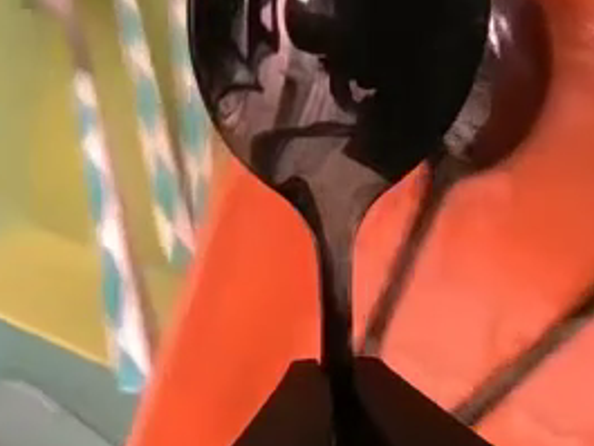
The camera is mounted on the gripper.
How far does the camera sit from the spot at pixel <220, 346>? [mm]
184 mm

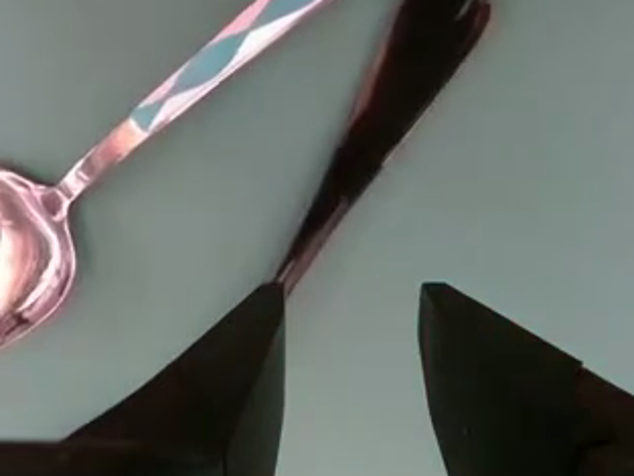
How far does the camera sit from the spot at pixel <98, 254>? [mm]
153 mm

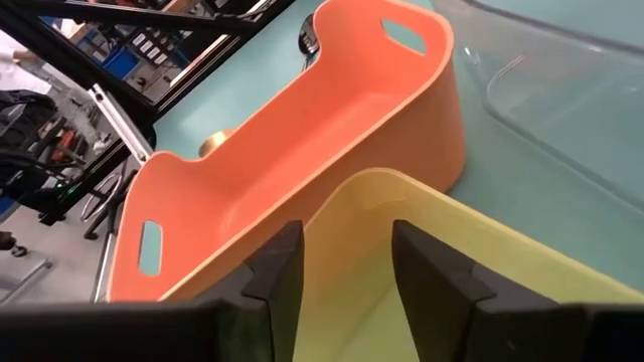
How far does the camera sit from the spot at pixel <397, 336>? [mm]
150 mm

